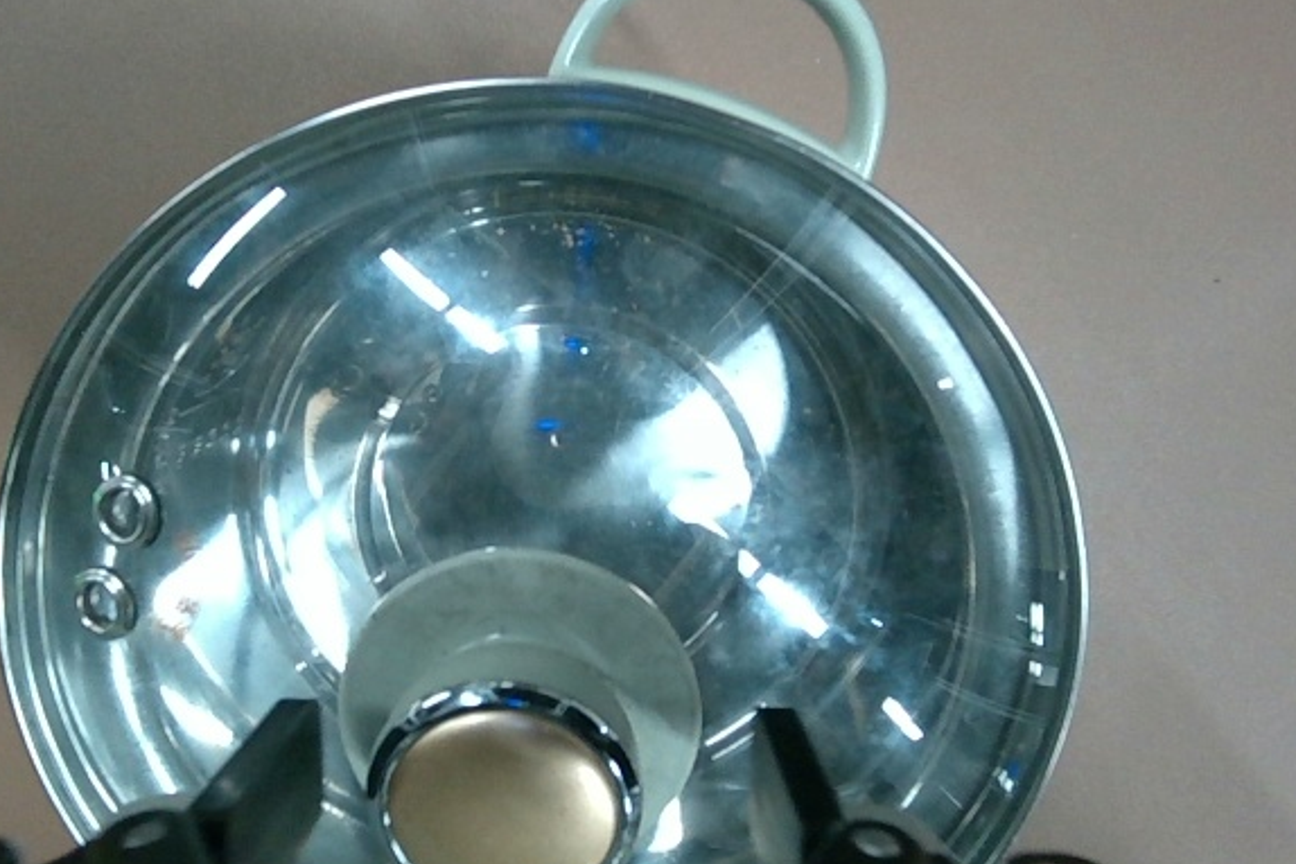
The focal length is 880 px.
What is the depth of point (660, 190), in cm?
18.1
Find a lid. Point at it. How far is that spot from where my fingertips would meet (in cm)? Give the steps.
Where the fingertips would meet: at (536, 764), depth ≈ 16.4 cm
Lid: at (477, 328), depth ≈ 20.9 cm
Ahead = object depth − fingertip depth = 20.9 − 16.4 = 4.5 cm
Right of the fingertips ≈ -1.7 cm
Down from the fingertips ≈ -8.7 cm
Total distance = √(ahead² + right² + down²) = √(4.5² + (-1.7)² + (-8.7)²) = 9.9 cm
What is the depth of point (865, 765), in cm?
21.7
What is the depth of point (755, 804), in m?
0.15
